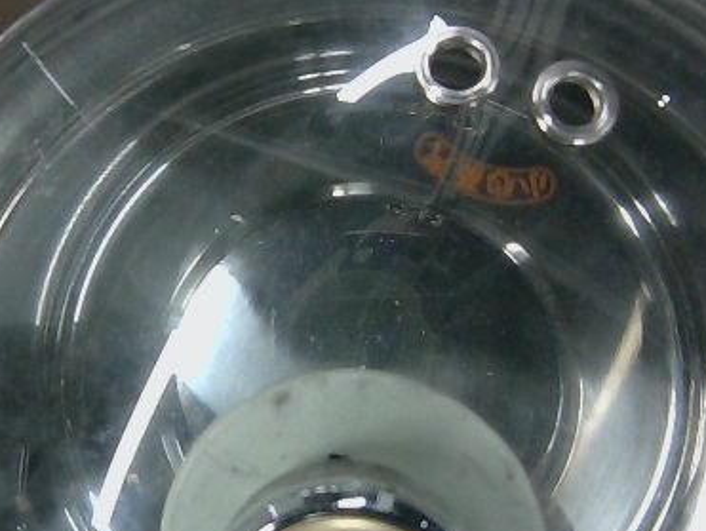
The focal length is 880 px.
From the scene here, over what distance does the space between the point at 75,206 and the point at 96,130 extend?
21mm

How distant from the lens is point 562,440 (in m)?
0.264

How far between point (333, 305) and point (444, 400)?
0.337 ft

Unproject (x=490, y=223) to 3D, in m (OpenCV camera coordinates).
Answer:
(0.039, -0.012, 0.259)

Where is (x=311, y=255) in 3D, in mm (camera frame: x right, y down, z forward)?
(-12, -3, 246)

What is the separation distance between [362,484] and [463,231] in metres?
0.134

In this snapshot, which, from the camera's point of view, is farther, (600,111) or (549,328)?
(549,328)

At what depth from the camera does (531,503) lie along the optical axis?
0.523 ft

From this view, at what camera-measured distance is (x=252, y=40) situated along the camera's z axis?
0.651ft

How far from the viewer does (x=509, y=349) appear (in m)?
0.270

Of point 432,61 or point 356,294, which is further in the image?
point 356,294

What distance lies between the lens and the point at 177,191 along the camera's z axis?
0.224 meters

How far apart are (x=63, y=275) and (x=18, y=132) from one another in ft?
0.151

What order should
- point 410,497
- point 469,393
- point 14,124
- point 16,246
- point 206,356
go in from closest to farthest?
point 410,497 < point 14,124 < point 16,246 < point 206,356 < point 469,393

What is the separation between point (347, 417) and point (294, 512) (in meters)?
0.024

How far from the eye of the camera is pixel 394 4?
0.185 meters

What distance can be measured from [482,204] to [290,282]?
0.059 m

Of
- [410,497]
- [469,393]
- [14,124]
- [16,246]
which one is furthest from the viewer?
[469,393]

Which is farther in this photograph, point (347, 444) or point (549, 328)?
point (549, 328)

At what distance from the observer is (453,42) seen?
0.190 m

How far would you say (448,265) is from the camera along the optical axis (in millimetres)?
264

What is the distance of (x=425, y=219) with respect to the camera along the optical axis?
263mm

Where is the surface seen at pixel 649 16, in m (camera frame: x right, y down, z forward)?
(0.057, -0.048, 0.177)
